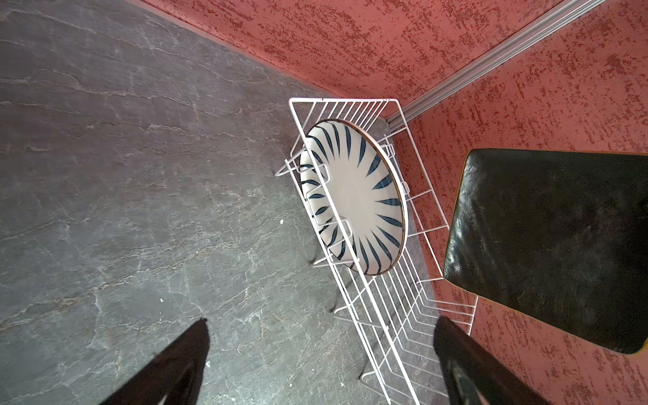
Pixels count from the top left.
Distance between the spot at pixel (204, 333) and the spot at pixel (174, 216) please
I need it in inches. No need to be exact. Return JSON.
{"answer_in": 8}
Please determine how far apart the spot at pixel (377, 22) and the spot at pixel (350, 390) are. I need it in inches. No need to be exact. Return JSON.
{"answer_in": 23}
Estimate the distance from the camera to the spot at pixel (204, 333). I need it in inches. No need to be exact. Return JSON.
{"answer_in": 4}
Estimate the distance from the camera to the spot at pixel (251, 264). I need it in inches. No need to be exact. Return JSON.
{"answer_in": 12}
Along the viewing direction, how far away is the spot at pixel (377, 22) (inches)? No need to be exact. Return JSON.
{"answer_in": 17}
Straight-line distance, the spot at pixel (262, 189) to the spot at pixel (251, 264) (inches)? No need to be exact. Return JSON.
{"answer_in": 4}
Is the spot at pixel (174, 216) more in the foreground than the spot at pixel (350, 390)? Return JSON.
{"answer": true}
